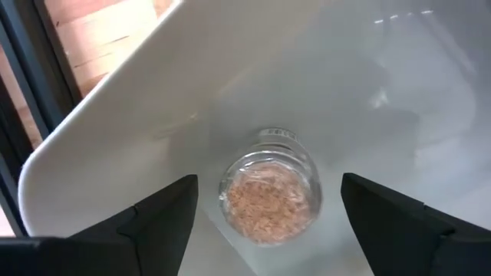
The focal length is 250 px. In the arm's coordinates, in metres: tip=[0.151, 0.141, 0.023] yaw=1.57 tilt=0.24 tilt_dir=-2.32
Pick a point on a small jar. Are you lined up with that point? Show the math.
Small jar: at (270, 198)
Spot straight below the gripper: (270, 183)
Error right in the image ≈ 0.002 m
Error up in the image ≈ 0.001 m
Image right, in the arm's axes = (cos(yaw), sin(yaw)) = (cos(1.57), sin(1.57)) = (0.001, 1.000)
Image up, in the arm's axes = (-sin(yaw), cos(yaw)) = (-1.000, 0.001)
Move = error right × image right + error up × image up = 0.002 × (0.001, 1.000) + 0.001 × (-1.000, 0.001) = (-0.001, 0.002) m
Target = tip + move = (0.151, 0.141) + (-0.001, 0.002) = (0.150, 0.143) m
Distance to move = √((-0.001)² + 0.002²) = 0.002 m
Lined up (within 0.02 m)? 0.002 < 0.02, so yes
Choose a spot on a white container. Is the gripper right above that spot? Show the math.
White container: at (355, 72)
Spot straight below the gripper: (270, 183)
Error right in the image ≈ 0.041 m
Error up in the image ≈ 0.049 m
Image right, in the arm's axes = (cos(yaw), sin(yaw)) = (cos(1.57), sin(1.57)) = (0.001, 1.000)
Image up, in the arm's axes = (-sin(yaw), cos(yaw)) = (-1.000, 0.001)
Move = error right × image right + error up × image up = 0.041 × (0.001, 1.000) + 0.049 × (-1.000, 0.001) = (-0.049, 0.041) m
Target = tip + move = (0.151, 0.141) + (-0.049, 0.041) = (0.102, 0.182) m
Distance to move = √((-0.049)² + 0.041²) = 0.064 m
Lined up (within 0.02 m)? 0.064 ≥ 0.02, so no
